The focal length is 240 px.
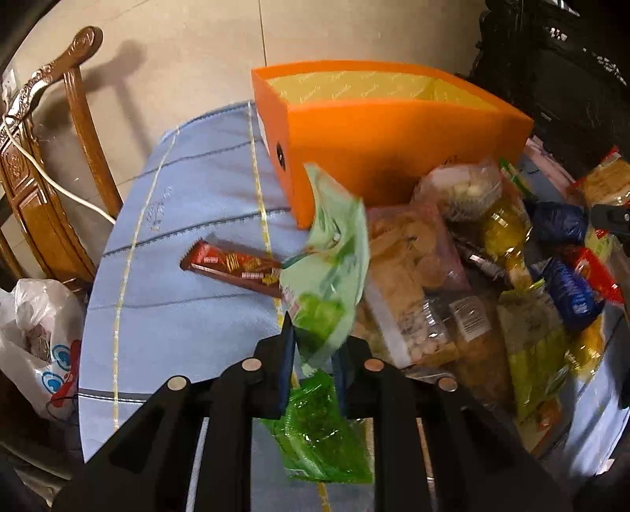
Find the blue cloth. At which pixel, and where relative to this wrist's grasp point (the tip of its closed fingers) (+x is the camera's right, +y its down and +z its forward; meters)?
(177, 221), offset (-0.146, -0.078, 0.105)

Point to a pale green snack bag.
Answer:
(329, 272)

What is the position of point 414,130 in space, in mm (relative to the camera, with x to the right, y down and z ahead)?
(82, -103, 160)

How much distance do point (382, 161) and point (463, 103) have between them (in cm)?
28.6

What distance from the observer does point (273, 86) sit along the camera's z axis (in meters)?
0.269

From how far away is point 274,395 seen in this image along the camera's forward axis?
68mm

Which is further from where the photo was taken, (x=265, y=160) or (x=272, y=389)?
(x=265, y=160)

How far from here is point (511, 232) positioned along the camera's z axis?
0.162 meters

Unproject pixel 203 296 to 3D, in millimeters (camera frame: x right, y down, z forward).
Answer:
(-87, 29, 181)

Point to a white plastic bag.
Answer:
(36,339)

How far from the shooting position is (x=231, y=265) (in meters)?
0.185

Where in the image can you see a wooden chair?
[34,208]

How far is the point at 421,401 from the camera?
6.5 centimetres

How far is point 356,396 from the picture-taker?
0.230 feet

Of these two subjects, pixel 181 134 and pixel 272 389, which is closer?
pixel 272 389

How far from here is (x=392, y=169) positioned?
188 mm

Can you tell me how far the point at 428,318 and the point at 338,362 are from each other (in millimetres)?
78

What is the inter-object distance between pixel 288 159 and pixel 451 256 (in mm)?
137

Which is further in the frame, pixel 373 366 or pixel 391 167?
pixel 391 167

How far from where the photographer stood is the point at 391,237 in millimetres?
162

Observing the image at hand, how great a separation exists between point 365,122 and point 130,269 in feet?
0.833

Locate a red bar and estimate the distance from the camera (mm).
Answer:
(232, 266), 185 mm

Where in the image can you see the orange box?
(394, 150)
